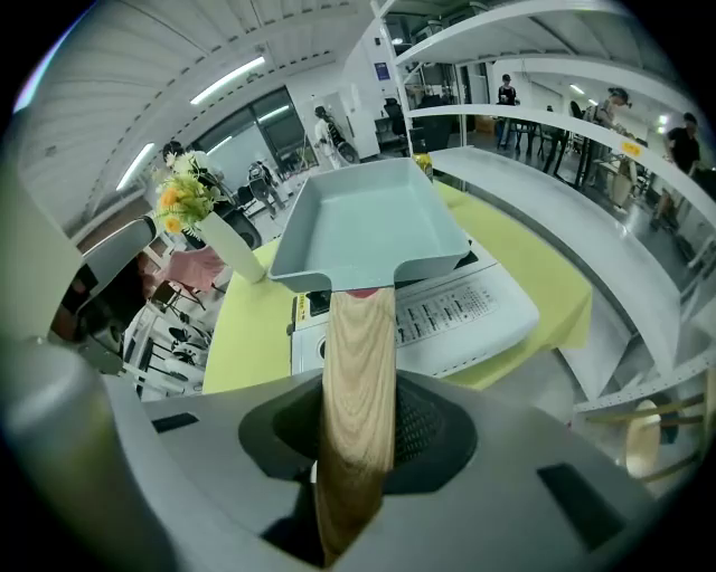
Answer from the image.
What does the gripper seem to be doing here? Holding a pan over a stove
What's the distance from my viewpoint to the wooden handle located at column 359, row 359? 8.2 cm
closest to cam between the stove located at column 471, row 313 and the pan located at column 364, row 229? the stove
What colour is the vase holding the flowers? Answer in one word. White
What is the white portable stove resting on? The stove is resting on a table covered with a yellow-green cloth.
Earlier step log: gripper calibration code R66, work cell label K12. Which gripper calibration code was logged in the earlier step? The gripper calibration code logged was R66.
